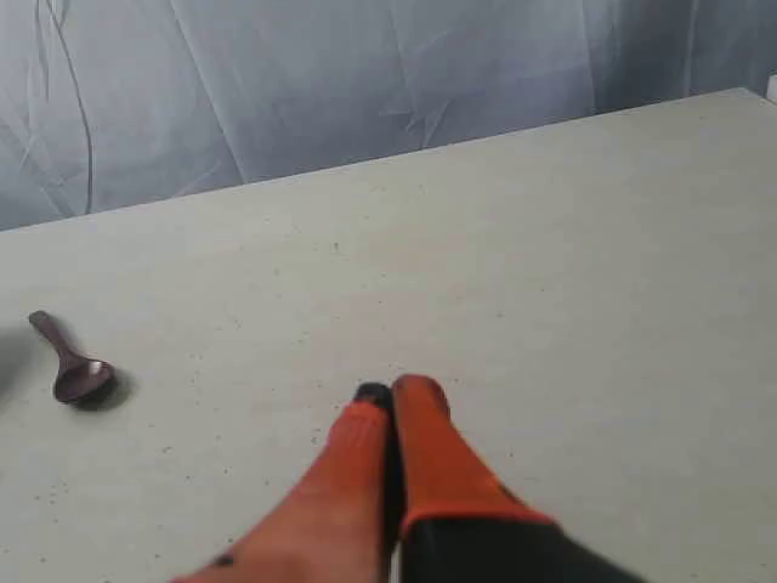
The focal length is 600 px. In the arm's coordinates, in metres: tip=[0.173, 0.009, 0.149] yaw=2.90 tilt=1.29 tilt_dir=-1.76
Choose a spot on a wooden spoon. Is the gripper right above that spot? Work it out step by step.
Wooden spoon: at (81, 375)
Where the gripper would land: below the image
Error right in the image ~ -0.255 m
Error up in the image ~ 0.230 m
Image right, in the arm's axes = (cos(yaw), sin(yaw)) = (cos(2.90), sin(2.90)) = (-0.971, 0.239)
Image up, in the arm's axes = (-sin(yaw), cos(yaw)) = (-0.239, -0.971)
Move = error right * image right + error up * image up = -0.255 * (-0.971, 0.239) + 0.230 * (-0.239, -0.971) = (0.193, -0.284) m
New position = tip + move = (0.173, 0.009) + (0.193, -0.284) = (0.366, -0.275) m
Length of the move = sqrt(0.193**2 + (-0.284)**2) = 0.343 m
Lined up (within 0.02 m)? 0.343 >= 0.02, so no
